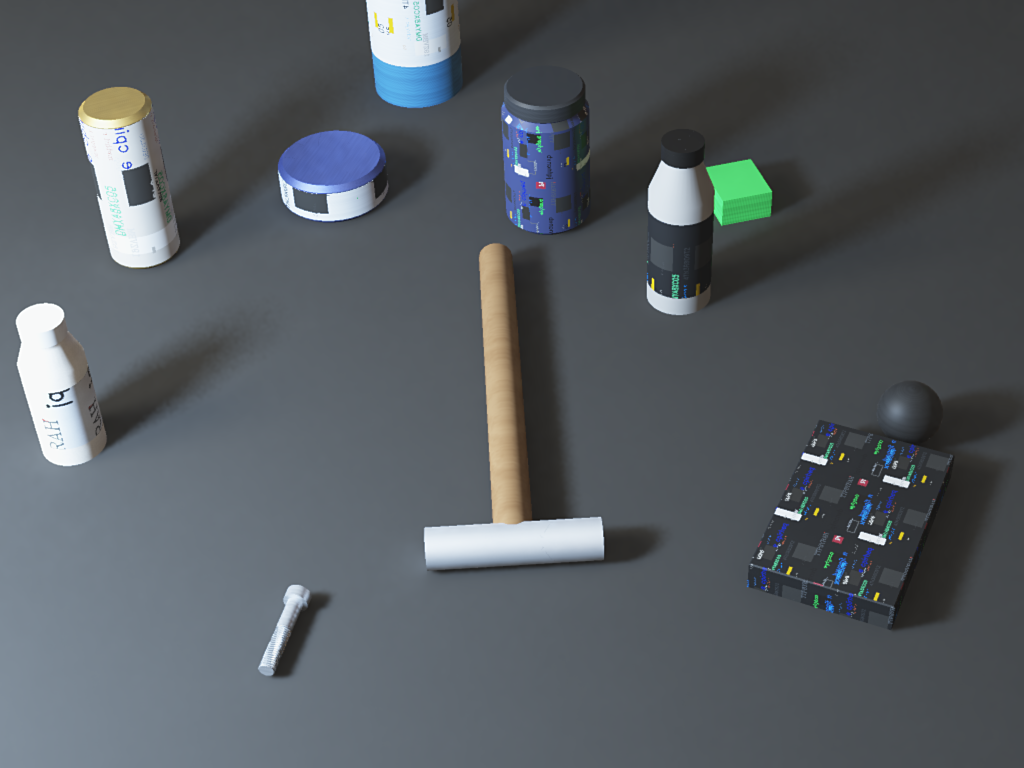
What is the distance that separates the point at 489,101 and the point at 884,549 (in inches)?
23.86

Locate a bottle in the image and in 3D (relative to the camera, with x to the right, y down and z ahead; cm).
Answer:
(680, 226), at (11.8, -11.0, 123.4)

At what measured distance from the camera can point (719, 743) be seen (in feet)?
3.28

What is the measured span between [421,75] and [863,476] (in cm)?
56.9

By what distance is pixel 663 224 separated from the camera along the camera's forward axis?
123.8 centimetres

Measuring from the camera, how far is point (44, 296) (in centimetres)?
133.2

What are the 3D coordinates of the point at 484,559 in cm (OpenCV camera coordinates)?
(-1.7, 10.8, 109.2)

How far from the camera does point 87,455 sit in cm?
119.2

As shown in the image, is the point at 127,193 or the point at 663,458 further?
the point at 127,193

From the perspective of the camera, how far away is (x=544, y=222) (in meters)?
1.35

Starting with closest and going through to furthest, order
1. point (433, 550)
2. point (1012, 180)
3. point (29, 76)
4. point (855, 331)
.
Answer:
point (433, 550)
point (855, 331)
point (1012, 180)
point (29, 76)

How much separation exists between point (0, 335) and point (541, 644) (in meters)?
0.50

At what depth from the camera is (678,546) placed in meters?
1.11

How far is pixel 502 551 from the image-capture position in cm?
109.0

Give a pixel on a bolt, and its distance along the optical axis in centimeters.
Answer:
(284, 627), 106.1 centimeters

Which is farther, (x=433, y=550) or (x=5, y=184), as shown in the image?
(x=5, y=184)

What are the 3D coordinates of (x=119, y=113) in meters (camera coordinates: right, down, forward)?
(-0.282, -0.194, 1.271)

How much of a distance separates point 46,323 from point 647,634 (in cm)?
42.9

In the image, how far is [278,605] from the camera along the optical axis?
1.09 meters
